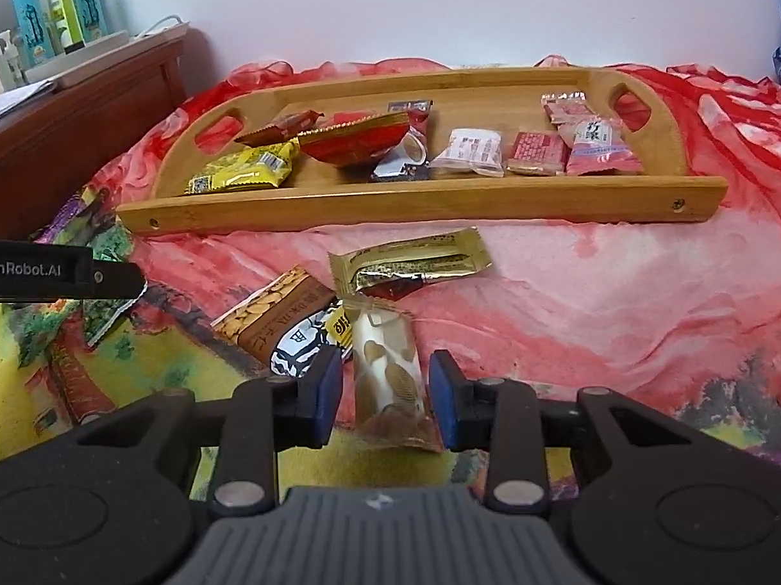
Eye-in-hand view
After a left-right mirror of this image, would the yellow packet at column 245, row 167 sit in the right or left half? right
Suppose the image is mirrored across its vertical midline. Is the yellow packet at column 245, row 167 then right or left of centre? right
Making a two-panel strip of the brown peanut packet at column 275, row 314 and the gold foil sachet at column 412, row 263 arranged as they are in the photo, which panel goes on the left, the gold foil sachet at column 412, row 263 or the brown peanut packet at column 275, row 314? the brown peanut packet
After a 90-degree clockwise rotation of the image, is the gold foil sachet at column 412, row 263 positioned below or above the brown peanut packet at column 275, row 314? below
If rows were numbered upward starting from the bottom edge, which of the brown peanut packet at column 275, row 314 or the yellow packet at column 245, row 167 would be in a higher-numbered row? the yellow packet
